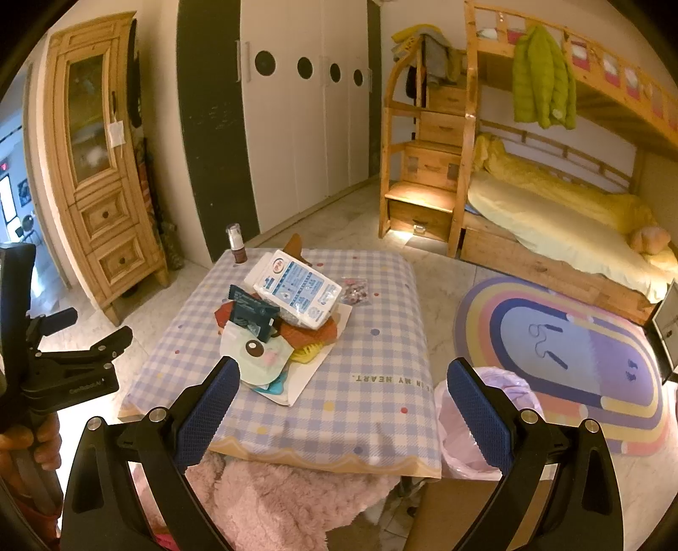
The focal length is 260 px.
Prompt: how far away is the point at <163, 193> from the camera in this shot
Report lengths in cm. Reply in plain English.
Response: The point at <163, 193> is at a depth of 116.8cm.

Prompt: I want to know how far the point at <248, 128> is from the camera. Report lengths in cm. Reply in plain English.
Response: The estimated depth of the point at <248, 128> from the camera is 114.7cm.

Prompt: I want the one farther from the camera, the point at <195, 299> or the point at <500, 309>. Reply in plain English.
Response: Between the point at <500, 309> and the point at <195, 299>, the one that lies farther from the camera is the point at <500, 309>.

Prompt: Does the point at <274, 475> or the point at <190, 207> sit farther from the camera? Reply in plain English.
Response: For the point at <274, 475> versus the point at <190, 207>, the deeper object is the point at <190, 207>.

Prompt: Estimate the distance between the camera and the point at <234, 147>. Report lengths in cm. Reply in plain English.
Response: The estimated depth of the point at <234, 147> from the camera is 113.3cm.

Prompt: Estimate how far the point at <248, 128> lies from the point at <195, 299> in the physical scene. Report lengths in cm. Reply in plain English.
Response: A string stretched from the point at <195, 299> to the point at <248, 128> would measure 111.7cm.

